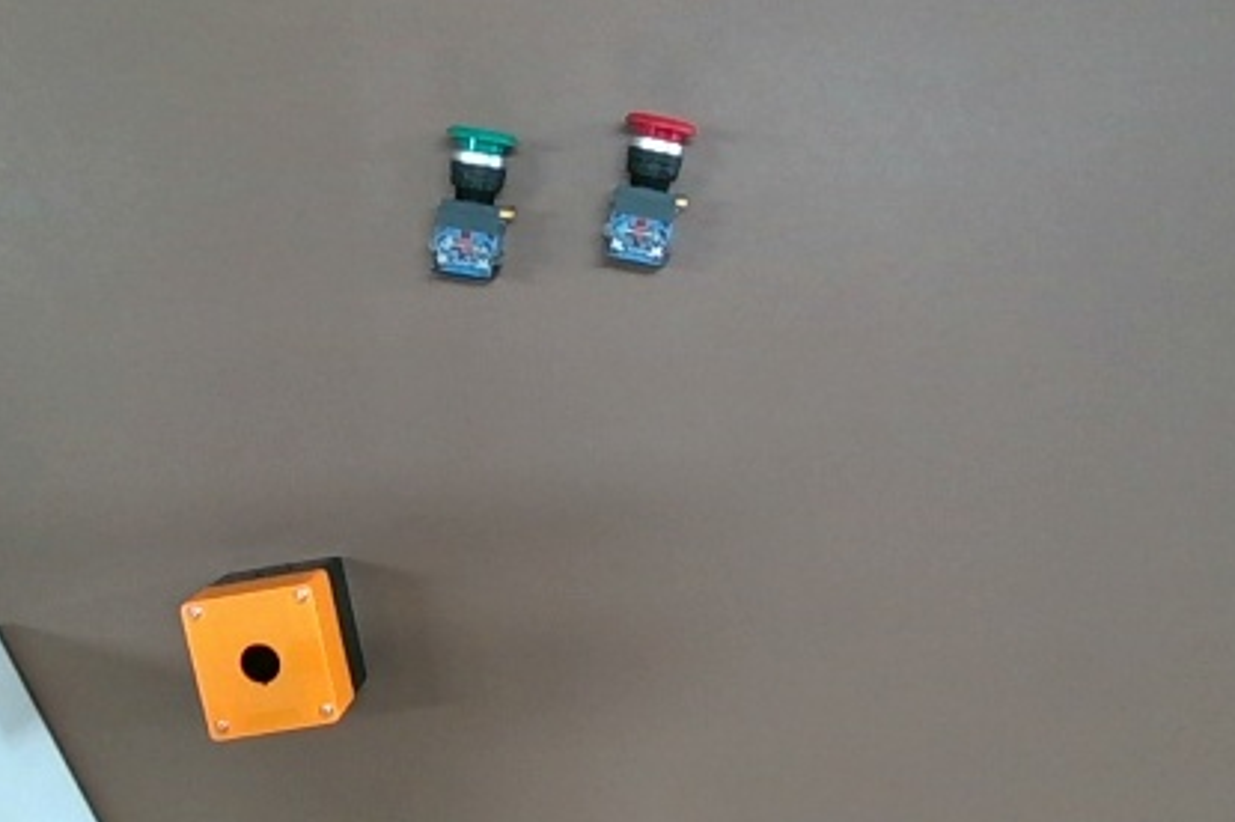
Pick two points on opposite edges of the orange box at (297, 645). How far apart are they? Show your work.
True size ≈ 8.5 cm
Opposite edges: (194, 666), (355, 634)
Apparent size = √((355 − 194)² + (666 − 634)²) = 164 px
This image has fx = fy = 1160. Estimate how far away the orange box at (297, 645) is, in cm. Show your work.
Distance from the camera = focal length × true size / apparent size = 1160 × 8.5 / 164 = 60.1 cm
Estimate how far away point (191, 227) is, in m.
0.639
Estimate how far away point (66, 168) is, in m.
0.634
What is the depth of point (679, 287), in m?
0.641
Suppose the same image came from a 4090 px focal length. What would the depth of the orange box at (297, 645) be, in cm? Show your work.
Distance from the camera = focal length × true size / apparent size = 4090 × 8.5 / 164 = 212.0 cm
